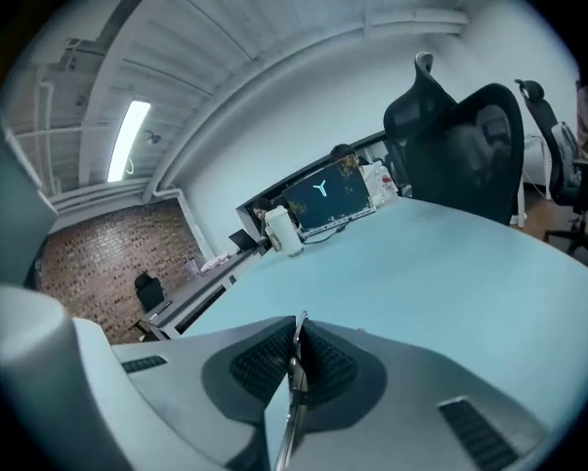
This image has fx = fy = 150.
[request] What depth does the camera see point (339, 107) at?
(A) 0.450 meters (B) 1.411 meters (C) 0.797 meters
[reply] (B) 1.411 meters
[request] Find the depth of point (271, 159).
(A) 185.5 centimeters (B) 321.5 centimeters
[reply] (A) 185.5 centimeters
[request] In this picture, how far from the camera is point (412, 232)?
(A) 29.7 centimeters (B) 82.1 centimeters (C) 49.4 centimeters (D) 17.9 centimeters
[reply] (A) 29.7 centimeters
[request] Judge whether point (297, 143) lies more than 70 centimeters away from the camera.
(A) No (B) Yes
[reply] (B) Yes
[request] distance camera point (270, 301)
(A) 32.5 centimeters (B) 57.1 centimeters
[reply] (A) 32.5 centimeters
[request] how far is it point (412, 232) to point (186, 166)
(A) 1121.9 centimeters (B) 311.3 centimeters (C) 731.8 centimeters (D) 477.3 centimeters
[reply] (B) 311.3 centimeters
